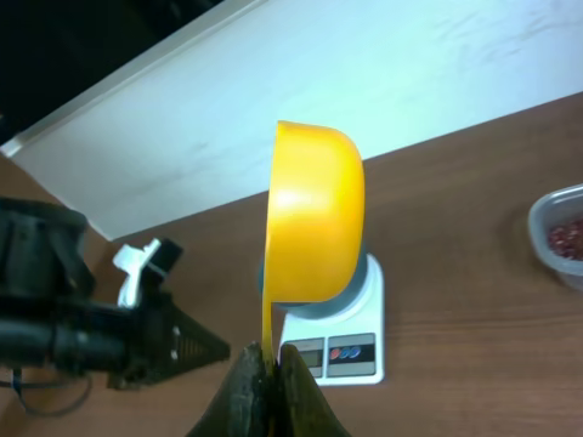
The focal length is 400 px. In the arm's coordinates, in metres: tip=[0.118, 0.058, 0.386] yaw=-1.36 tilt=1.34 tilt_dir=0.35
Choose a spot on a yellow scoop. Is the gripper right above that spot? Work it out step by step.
Yellow scoop: at (322, 200)
Spot straight below the gripper: below the image
Gap right in the image ~ 0.023 m
Gap up in the image ~ 0.032 m
Image right, in the arm's axes = (cos(yaw), sin(yaw)) = (cos(-1.36), sin(-1.36)) = (0.209, -0.978)
Image up, in the arm's axes = (-sin(yaw), cos(yaw)) = (0.978, 0.209)
Move = gap right * image right + gap up * image up = 0.023 * (0.209, -0.978) + 0.032 * (0.978, 0.209) = (0.036, -0.016) m
Target = tip + move = (0.118, 0.058) + (0.036, -0.016) = (0.154, 0.042) m
Distance to move = sqrt(0.036**2 + (-0.016)**2) = 0.039 m
Lined up (within 0.02 m)? 0.039 >= 0.02, so no
